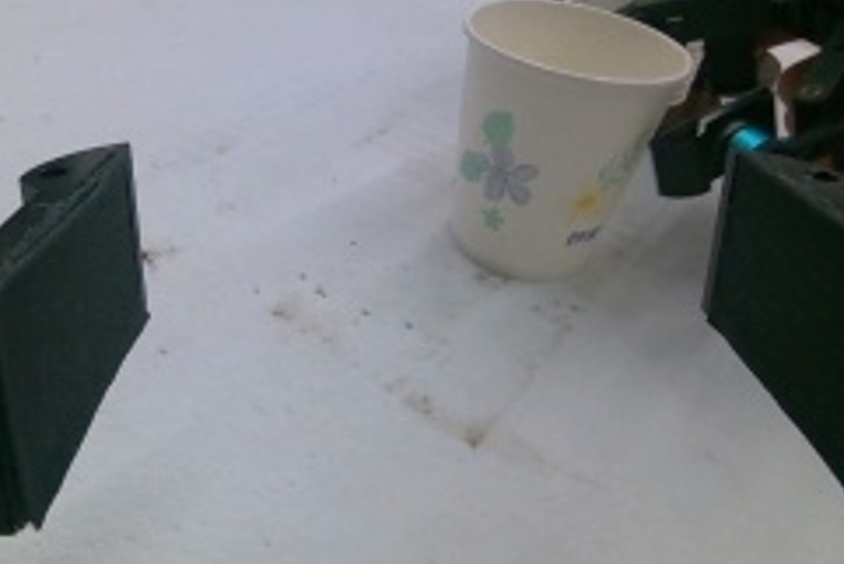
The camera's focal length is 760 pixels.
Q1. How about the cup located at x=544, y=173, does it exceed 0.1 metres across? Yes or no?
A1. No.

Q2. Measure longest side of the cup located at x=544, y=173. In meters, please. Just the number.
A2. 0.097

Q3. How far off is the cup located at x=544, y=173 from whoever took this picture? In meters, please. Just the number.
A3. 0.241

